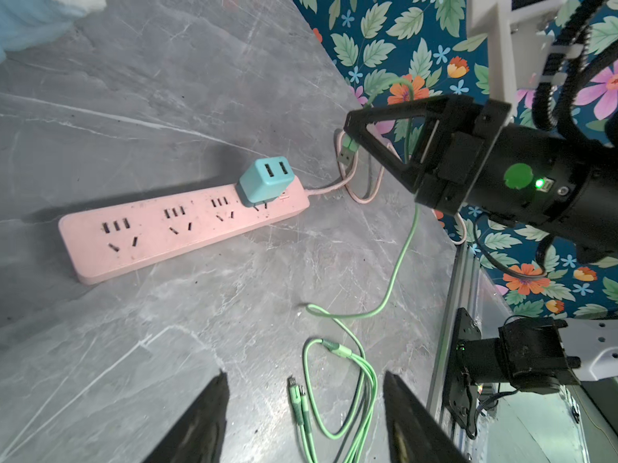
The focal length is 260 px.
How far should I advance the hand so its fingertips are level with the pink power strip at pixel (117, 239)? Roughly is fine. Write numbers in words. eleven centimetres
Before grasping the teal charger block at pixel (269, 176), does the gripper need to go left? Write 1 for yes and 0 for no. 1
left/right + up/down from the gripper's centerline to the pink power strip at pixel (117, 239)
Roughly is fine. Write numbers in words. left by fourteen centimetres, up by zero centimetres
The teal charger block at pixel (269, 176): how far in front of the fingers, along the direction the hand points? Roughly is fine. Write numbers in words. eighteen centimetres
